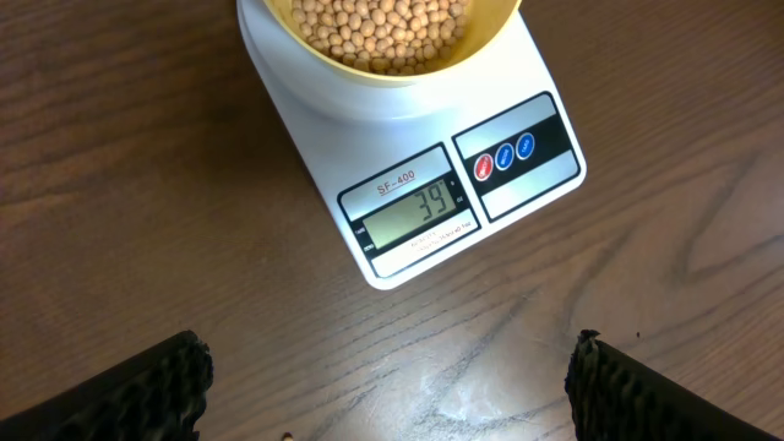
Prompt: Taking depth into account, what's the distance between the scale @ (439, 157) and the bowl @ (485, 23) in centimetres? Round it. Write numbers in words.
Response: seven centimetres

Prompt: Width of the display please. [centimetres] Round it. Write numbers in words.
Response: two centimetres

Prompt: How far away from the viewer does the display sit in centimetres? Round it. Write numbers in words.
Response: twenty-three centimetres

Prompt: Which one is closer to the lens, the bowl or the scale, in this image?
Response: the bowl

